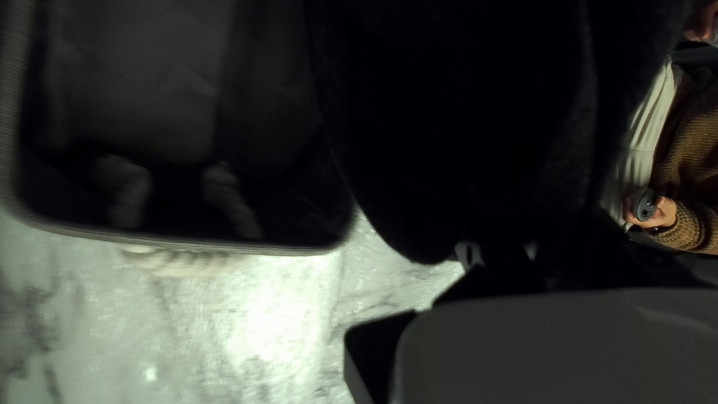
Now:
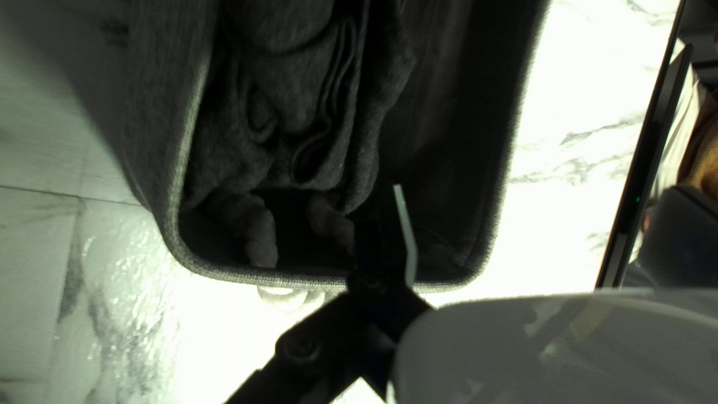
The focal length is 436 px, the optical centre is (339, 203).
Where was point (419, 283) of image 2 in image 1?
[276, 246]
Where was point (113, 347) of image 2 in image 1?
[7, 308]
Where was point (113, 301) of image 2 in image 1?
[4, 264]
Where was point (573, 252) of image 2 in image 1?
hidden
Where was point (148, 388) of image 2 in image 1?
[49, 348]
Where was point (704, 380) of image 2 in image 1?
on the gripper
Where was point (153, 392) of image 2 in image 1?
[55, 352]
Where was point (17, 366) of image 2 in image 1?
out of view
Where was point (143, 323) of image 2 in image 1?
[37, 286]
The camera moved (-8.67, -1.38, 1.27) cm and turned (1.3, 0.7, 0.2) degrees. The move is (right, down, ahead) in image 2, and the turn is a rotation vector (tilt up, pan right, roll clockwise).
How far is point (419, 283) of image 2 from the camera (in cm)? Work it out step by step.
Same point in image 1: (276, 246)
Lens distortion: small
Corrected for the turn = (276, 246) rotated by (-1.3, -0.7, -0.2) degrees = (271, 256)
Disparity in x = 271 - 419 = -148 px
Pixels from centre = 271 - 339 = -68 px
Depth = (focal length * move right - pixels from centre * move ahead) / disparity = (436 * (-8.67) - (-68) * 1.27) / (-148) = (-3780.12 - (-86.36)) / (-148) = -3693.76 / (-148) = 25.0 cm
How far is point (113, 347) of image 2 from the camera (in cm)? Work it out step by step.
Same point in image 1: (7, 308)
Lens distortion: small
Corrected for the turn = (7, 308) rotated by (-1.3, -0.7, -0.2) degrees = (-3, 321)
Disparity in x = -3 - 113 = -116 px
Pixels from centre = -3 - 339 = -342 px
Depth = (focal length * move right - pixels from centre * move ahead) / disparity = (436 * (-8.67) - (-342) * 1.27) / (-116) = (-3780.12 - (-434.34)) / (-116) = -3345.78 / (-116) = 28.8 cm
